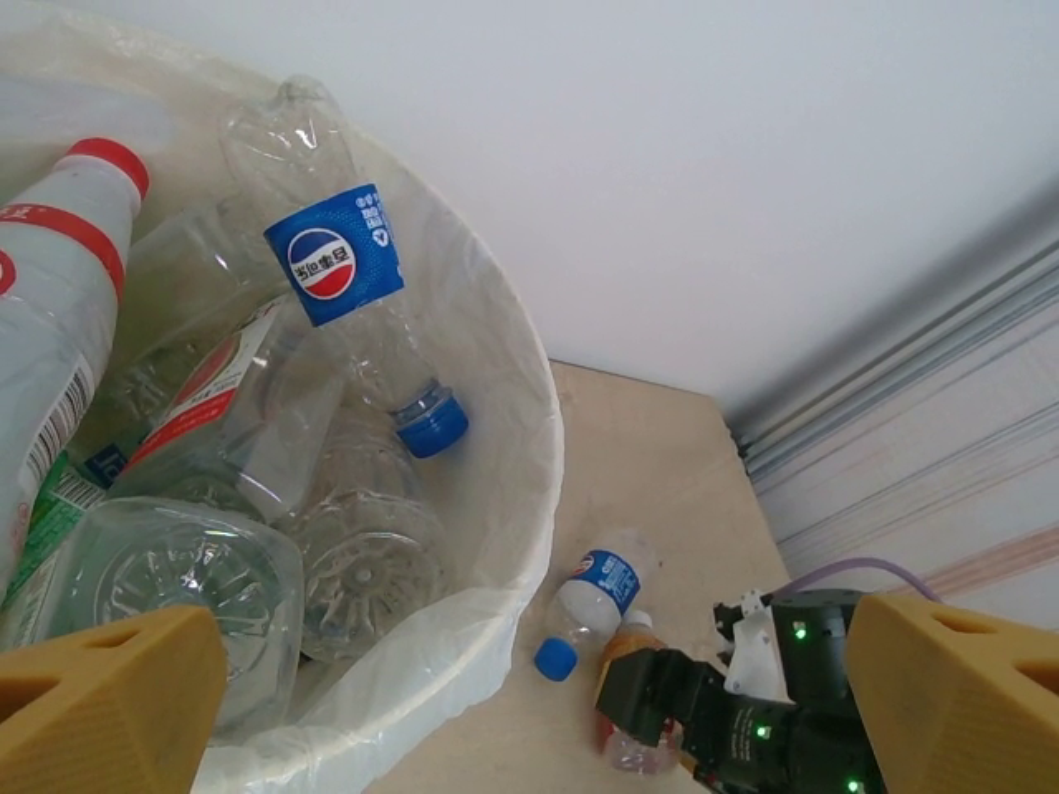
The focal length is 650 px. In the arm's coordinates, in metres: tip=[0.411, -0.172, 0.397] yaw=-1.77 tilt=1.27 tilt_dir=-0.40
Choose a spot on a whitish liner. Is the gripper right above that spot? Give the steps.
Whitish liner: at (517, 434)
Spot straight below the gripper: (332, 750)
Offset right in the image ~ 0.054 m
Offset up in the image ~ 0.122 m
Image right, in the arm's axes = (cos(yaw), sin(yaw)) = (cos(-1.77), sin(-1.77)) = (-0.198, -0.980)
Image up, in the arm's axes = (-sin(yaw), cos(yaw)) = (0.980, -0.198)
Move = offset right * image right + offset up * image up = 0.054 * (-0.198, -0.980) + 0.122 * (0.980, -0.198) = (0.109, -0.077) m
Goal = tip + move = (0.411, -0.172) + (0.109, -0.077) = (0.520, -0.249) m
Length of the move = sqrt(0.109**2 + (-0.077)**2) = 0.133 m
Lined up (within 0.02 m)? 0.133 >= 0.02, so no
